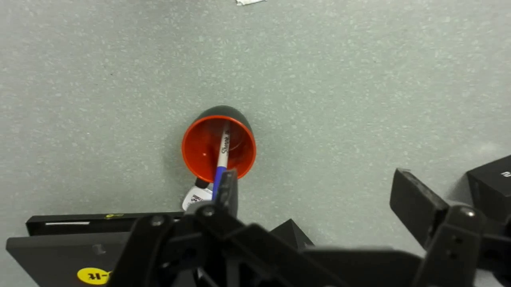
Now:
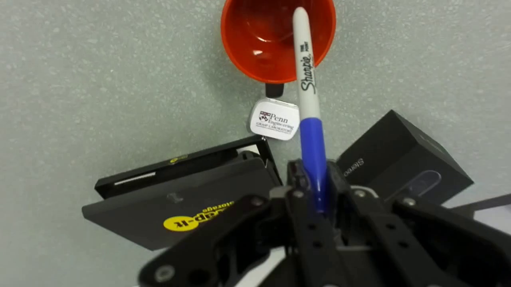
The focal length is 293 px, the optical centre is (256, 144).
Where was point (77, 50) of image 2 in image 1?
[67, 112]
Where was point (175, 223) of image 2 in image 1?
[89, 274]
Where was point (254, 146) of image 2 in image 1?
hidden
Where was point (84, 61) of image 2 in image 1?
[69, 121]
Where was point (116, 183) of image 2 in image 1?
[47, 224]
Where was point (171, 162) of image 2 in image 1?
[107, 216]
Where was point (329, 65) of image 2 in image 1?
[252, 175]
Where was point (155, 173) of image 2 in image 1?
[88, 222]
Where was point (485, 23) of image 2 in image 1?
[354, 177]
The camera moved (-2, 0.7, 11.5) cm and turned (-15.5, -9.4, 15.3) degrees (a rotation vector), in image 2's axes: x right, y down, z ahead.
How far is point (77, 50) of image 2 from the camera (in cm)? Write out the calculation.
Match in image 1: (67, 112)
Lens distortion: small
Corrected for the turn = (67, 112) rotated by (15.5, 9.4, -15.3) degrees = (111, 79)
Disparity in x = 111 - 77 = 34 px
Pixels from centre = 111 - 256 = -145 px
Depth = (focal length * move right - pixels from centre * move ahead) / disparity = (293 * (-2) - (-145) * 11.5) / 34 = (-586 - (-1667.5)) / 34 = 1081.5 / 34 = 31.8 cm
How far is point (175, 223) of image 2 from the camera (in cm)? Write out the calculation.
Match in image 1: (89, 274)
Lens distortion: small
Corrected for the turn = (89, 274) rotated by (15.5, 9.4, -15.3) degrees = (182, 210)
Disparity in y = 210 - 223 = -13 px
Pixels from centre = 210 - 144 = 66 px
Depth = (focal length * move down - pixels from centre * move ahead) / disparity = (293 * 0.7 - 66 * 11.5) / (-13) = (205.1 - 759) / (-13) = -553.9 / (-13) = 42.6 cm
